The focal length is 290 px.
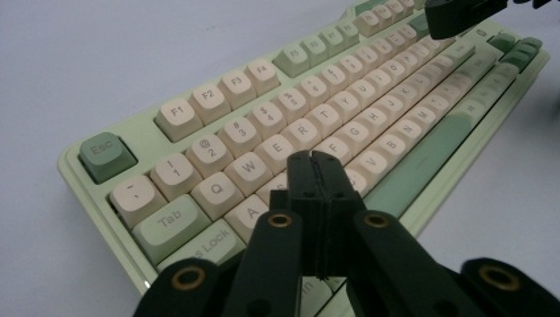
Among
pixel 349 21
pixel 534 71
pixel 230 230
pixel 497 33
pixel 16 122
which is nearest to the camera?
pixel 230 230

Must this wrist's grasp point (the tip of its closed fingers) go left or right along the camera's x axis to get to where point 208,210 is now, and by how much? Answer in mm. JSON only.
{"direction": "left", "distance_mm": 41}

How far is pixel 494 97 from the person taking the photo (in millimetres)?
202

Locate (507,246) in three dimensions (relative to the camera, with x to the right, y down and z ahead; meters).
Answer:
(0.131, 0.050, 0.164)

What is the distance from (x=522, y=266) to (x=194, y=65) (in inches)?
9.88

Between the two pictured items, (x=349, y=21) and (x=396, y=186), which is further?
(x=349, y=21)

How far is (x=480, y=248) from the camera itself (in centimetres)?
16.1

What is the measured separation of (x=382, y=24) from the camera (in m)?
0.231

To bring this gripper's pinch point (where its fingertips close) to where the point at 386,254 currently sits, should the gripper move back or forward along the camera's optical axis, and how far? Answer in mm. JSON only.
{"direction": "back", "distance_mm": 58}

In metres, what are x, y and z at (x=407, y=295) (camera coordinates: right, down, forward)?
(0.021, 0.022, 0.046)

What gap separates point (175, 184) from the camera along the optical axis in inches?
4.93

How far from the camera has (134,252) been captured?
11.3 cm

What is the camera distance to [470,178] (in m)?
0.190

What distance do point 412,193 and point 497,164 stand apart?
0.334 feet

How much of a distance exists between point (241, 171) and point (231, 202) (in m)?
0.016

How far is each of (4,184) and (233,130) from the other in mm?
126

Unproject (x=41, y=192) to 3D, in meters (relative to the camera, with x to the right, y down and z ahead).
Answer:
(-0.127, 0.018, 0.151)

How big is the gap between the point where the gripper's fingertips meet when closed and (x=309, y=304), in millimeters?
48

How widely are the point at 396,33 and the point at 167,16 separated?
0.202m

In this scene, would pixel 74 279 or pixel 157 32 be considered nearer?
pixel 74 279

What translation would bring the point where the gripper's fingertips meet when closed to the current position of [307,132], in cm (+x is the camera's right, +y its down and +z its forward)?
(0.5, -2.2, 4.2)

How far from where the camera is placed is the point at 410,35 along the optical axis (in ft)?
0.741

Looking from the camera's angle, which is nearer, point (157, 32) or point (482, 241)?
point (482, 241)

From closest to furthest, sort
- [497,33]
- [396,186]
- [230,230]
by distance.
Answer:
[230,230]
[396,186]
[497,33]

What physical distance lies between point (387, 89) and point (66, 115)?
0.692ft

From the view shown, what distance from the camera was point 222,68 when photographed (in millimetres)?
227

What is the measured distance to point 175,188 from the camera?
0.126 meters
